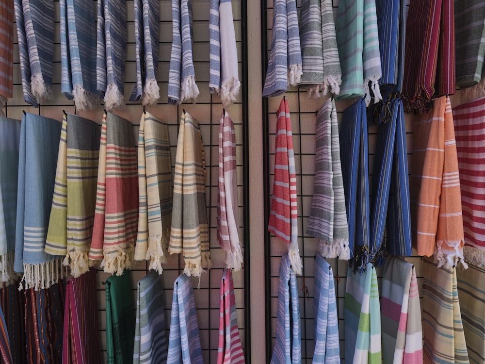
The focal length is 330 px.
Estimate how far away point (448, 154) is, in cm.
106.0
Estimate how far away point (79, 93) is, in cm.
104.3
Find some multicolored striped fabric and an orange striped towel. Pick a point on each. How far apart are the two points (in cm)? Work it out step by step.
Multicolored striped fabric: pixel (190, 199), depth: about 99.5 cm
Orange striped towel: pixel (437, 188), depth: about 107.6 cm
Gap across the image: about 79.9 cm
Depth gap = 107.6 - 99.5 = 8.1 cm
Total distance = sqrt(gap across the image^2 + depth gap^2) = sqrt(79.9^2 + 8.1^2) = 80.3 cm
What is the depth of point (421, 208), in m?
1.093
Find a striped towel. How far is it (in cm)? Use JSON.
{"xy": [285, 188], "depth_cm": 105.1}
